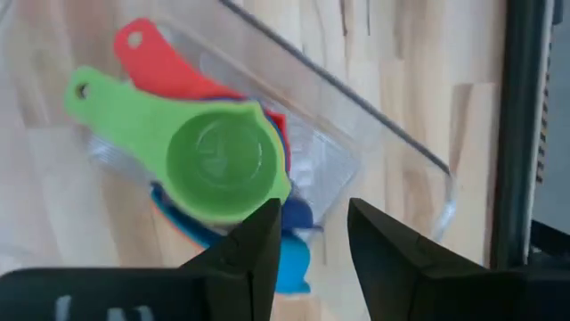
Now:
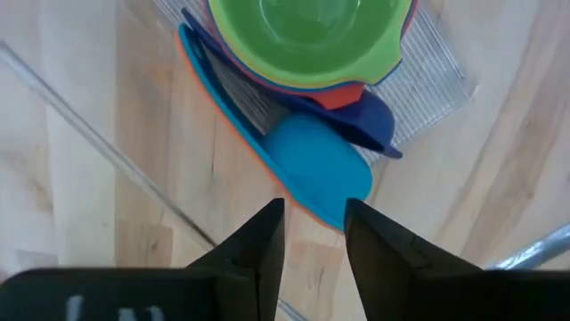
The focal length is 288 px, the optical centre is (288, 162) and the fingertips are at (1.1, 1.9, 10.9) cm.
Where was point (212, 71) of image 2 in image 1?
[177, 212]
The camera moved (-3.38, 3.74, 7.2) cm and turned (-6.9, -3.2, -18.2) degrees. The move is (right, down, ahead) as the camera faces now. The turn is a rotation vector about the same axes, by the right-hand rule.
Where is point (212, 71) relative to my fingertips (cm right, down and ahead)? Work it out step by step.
In image 1: (177, 212)
Lens distortion: small
Without the rotation = (177, 212) rotated by (6.9, 3.2, 18.2) degrees = (191, 143)
Parallax in y = 143 - 71 = 72 px
Pixels from centre = 143 - 162 = -19 px
Depth = (focal length * move down - pixels from centre * move ahead) / parallax = (288 * 3.74 - (-19) * 7.2) / 72 = (1077.12 - (-136.8)) / 72 = 1213.92 / 72 = 16.9 cm
Right of the camera = (x - centre x) * depth / focal length = (212 - 288) * 16.9 / 288 = -4.5 cm
Down from the camera = (y - centre y) * depth / focal length = (71 - 162) * 16.9 / 288 = -5.3 cm
Offset = (right, down, depth) - fingertips = (-4.5, -5.3, 16.9) - (1.1, 1.9, 10.9) = (-5.6, -7.2, 6.0) cm
Between the fingers? no
